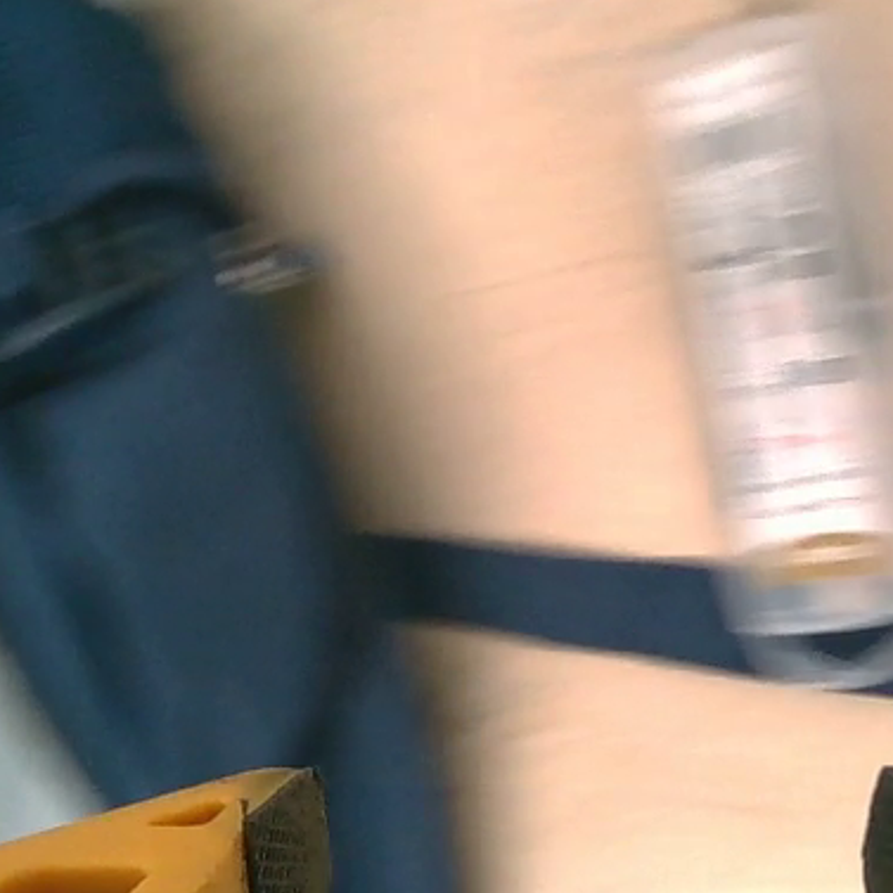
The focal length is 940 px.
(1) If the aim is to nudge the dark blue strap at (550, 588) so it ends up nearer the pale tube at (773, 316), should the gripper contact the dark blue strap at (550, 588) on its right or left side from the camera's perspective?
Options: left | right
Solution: left
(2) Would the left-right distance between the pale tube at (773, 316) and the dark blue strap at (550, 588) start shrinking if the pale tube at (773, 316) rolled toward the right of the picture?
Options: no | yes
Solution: no
